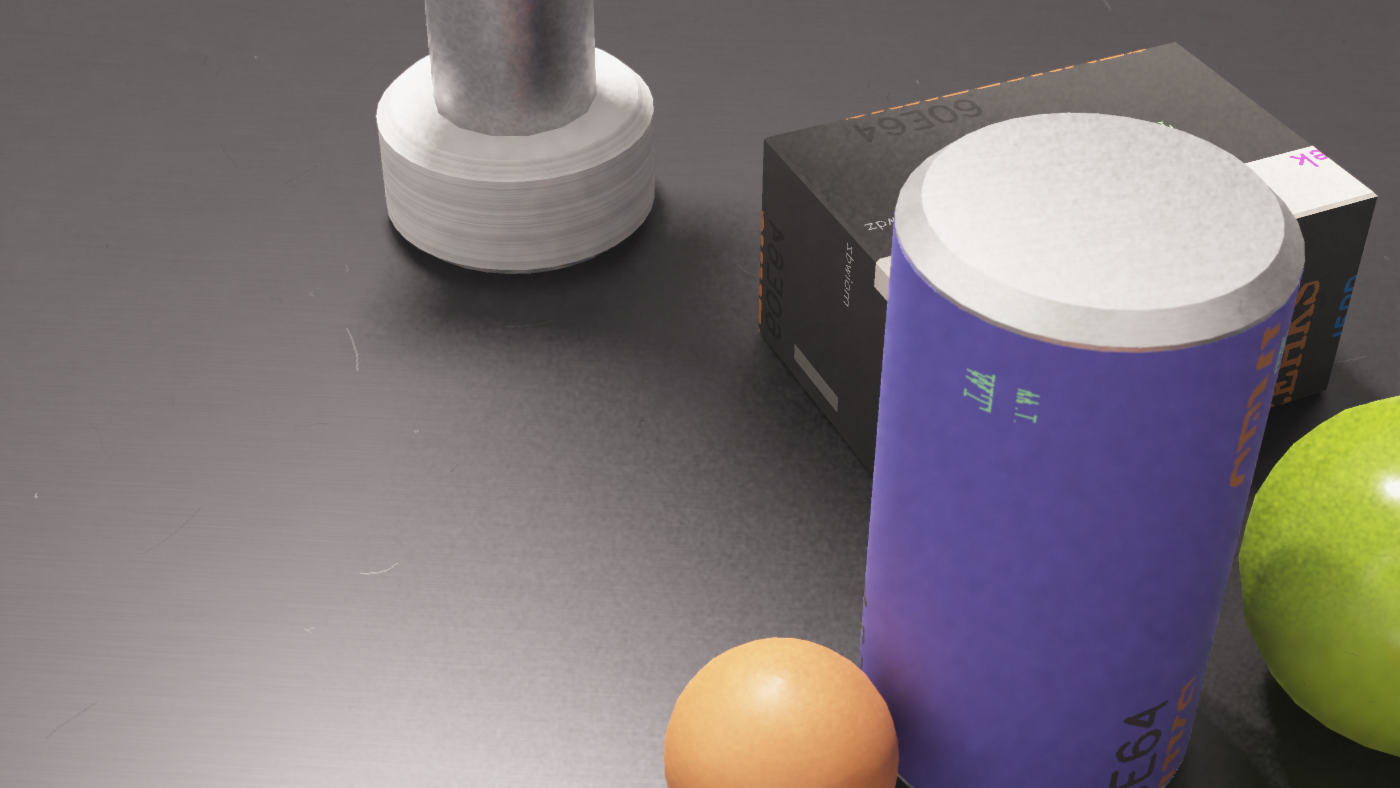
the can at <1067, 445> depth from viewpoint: 30.4 centimeters
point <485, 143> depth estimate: 49.4 centimeters
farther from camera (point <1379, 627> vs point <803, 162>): Point <803, 162>
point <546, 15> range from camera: 47.9 centimeters
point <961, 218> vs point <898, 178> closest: Point <961, 218>
